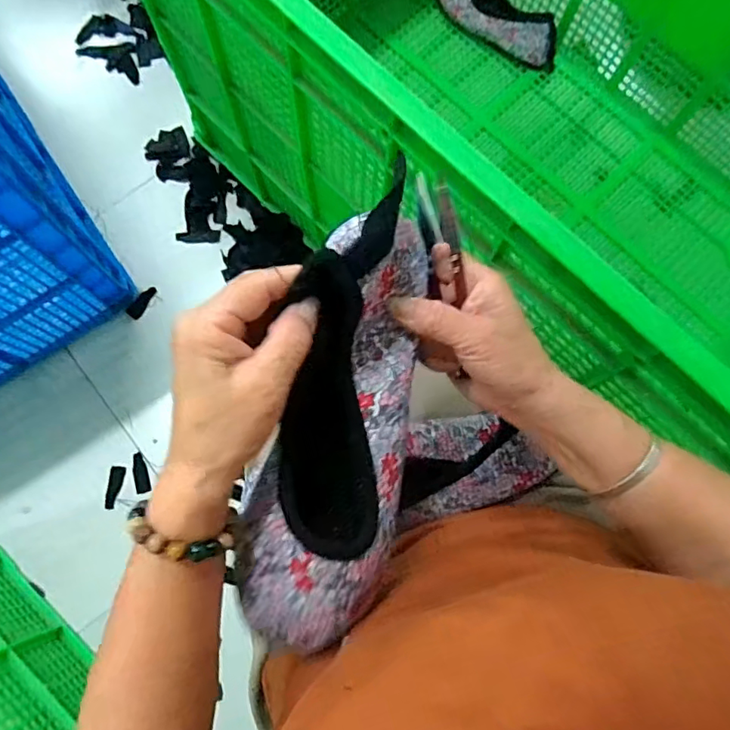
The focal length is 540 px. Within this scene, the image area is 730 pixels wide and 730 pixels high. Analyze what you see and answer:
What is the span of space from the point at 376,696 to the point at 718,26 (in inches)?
45.01

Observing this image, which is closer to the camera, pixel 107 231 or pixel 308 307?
pixel 308 307

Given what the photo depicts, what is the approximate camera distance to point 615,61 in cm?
109.5

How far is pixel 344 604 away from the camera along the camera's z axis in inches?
12.27

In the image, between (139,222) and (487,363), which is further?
(139,222)

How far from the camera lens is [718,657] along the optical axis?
222mm

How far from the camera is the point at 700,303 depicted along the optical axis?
3.349 feet

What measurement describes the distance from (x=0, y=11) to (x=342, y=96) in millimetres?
1085

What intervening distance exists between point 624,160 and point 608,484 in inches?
38.33

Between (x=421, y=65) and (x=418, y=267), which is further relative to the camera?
(x=421, y=65)

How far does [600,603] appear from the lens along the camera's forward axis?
0.259 meters

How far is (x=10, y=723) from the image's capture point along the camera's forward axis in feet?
2.015

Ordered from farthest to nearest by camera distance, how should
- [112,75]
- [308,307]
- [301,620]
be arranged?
[112,75], [301,620], [308,307]

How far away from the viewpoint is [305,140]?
693 mm

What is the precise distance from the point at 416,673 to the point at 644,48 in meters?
1.176

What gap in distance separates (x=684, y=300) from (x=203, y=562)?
1028 mm

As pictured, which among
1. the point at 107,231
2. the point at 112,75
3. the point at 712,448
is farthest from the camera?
the point at 112,75

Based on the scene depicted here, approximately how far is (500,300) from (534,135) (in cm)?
91.0

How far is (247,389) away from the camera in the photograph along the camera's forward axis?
0.251 m

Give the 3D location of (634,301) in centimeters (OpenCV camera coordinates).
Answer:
(21.1, -4.8, 43.6)

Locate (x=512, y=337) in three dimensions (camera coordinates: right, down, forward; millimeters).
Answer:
(85, -15, 318)

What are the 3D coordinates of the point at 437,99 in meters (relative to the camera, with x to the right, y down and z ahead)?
(0.143, -0.522, 1.117)

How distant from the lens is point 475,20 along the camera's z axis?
112.1 cm
